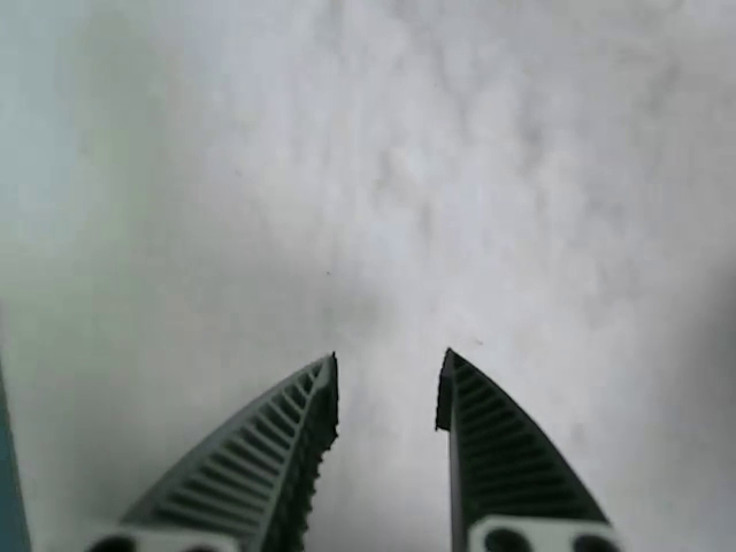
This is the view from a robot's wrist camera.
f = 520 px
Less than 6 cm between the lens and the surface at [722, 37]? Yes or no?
no
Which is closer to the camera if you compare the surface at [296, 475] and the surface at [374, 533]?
the surface at [296, 475]
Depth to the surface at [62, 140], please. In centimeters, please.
17.4 cm
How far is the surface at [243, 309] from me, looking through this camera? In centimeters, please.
16.5 cm
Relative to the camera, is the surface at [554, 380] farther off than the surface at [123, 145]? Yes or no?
no
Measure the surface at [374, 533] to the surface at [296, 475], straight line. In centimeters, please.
8.1 cm
